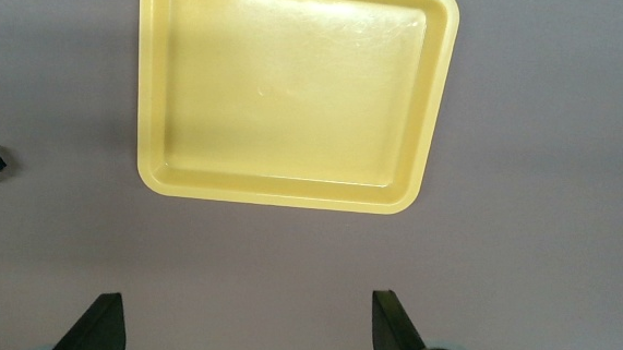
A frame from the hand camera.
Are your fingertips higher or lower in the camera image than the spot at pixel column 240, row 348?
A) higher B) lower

A

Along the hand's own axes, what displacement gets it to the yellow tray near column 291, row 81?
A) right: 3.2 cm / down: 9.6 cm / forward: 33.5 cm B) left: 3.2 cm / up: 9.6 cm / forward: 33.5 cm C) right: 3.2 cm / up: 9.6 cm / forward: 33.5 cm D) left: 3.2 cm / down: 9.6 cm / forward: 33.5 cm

C

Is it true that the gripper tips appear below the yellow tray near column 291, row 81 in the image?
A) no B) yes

B

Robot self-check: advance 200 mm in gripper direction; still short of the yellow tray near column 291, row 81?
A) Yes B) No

A

